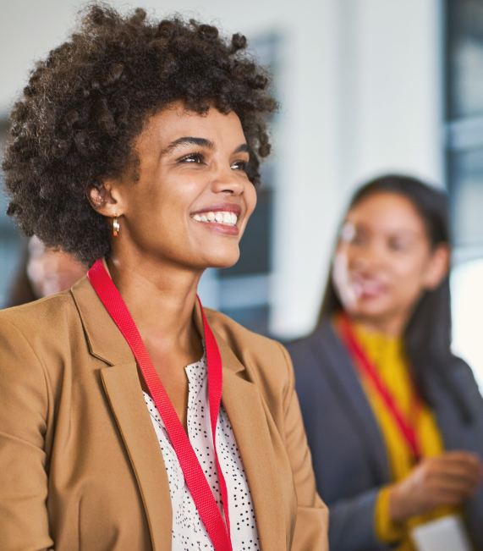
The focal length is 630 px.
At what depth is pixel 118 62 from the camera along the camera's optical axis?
1.47m

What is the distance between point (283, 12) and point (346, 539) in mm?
3463

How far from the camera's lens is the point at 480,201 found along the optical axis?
3588mm

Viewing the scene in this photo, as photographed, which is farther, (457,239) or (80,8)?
(457,239)

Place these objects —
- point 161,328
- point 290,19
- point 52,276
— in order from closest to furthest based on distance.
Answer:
point 161,328, point 52,276, point 290,19

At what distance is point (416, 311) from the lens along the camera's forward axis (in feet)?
10.1

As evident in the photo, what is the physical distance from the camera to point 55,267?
10.2ft

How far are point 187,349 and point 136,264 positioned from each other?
9.9 inches

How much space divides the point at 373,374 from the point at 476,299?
3.21 ft

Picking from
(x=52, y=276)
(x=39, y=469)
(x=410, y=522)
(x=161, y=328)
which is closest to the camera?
(x=39, y=469)

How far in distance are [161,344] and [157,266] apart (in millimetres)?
191

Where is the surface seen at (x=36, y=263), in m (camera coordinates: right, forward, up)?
(-1.05, 3.21, 0.06)

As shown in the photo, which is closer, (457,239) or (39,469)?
(39,469)

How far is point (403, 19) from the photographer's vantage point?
3779mm

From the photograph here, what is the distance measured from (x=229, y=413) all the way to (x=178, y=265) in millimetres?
363

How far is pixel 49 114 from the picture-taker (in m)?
1.47

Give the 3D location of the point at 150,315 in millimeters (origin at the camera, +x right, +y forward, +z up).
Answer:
(-214, 1485, -94)

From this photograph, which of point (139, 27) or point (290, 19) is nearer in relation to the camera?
point (139, 27)

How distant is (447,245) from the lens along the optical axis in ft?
10.4

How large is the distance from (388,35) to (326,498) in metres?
2.75

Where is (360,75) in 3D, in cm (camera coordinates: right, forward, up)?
(75, 395, 126)

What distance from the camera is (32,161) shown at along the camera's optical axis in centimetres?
152

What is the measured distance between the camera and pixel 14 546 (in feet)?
3.61
